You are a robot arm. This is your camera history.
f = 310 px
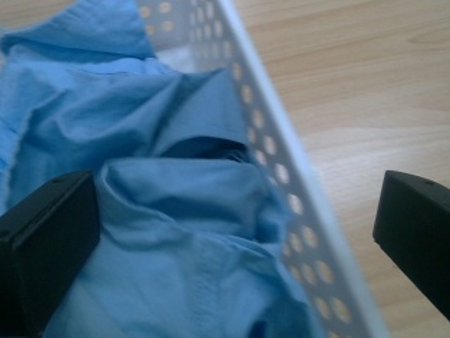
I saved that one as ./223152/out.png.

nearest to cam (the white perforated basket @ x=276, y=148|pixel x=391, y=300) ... white perforated basket @ x=276, y=148
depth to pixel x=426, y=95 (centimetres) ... 22.6
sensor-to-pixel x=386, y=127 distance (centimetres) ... 21.5
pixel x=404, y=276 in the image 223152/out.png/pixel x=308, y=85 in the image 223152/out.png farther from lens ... pixel x=308, y=85 in the image 223152/out.png
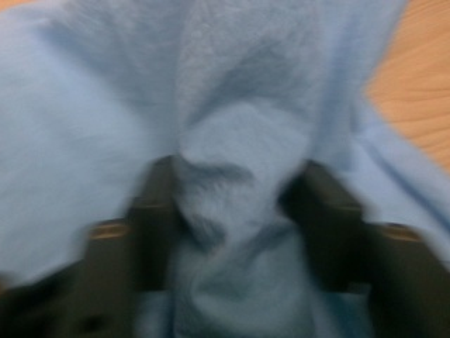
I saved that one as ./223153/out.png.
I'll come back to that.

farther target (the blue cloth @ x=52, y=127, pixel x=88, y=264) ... blue cloth @ x=52, y=127
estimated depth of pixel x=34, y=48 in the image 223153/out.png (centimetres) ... 12.6
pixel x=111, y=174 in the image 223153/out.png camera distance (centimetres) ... 9.3
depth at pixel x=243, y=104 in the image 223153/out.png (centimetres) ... 9.5
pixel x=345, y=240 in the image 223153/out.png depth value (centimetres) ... 7.5
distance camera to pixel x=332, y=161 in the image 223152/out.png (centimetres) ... 20.3
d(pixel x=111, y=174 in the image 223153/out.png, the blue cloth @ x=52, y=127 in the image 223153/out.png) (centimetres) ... 4.4
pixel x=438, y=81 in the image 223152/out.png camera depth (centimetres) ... 23.2
